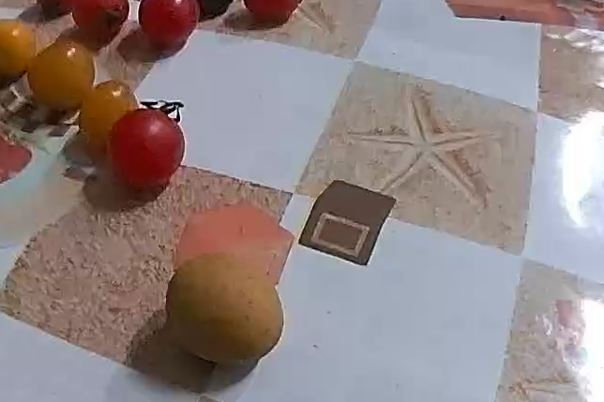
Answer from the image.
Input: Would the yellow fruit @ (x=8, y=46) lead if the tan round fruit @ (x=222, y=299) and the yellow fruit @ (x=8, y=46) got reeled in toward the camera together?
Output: no
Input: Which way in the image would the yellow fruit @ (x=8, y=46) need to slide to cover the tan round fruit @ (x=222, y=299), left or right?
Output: right
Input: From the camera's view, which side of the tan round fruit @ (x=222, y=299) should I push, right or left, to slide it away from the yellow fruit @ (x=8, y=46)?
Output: left
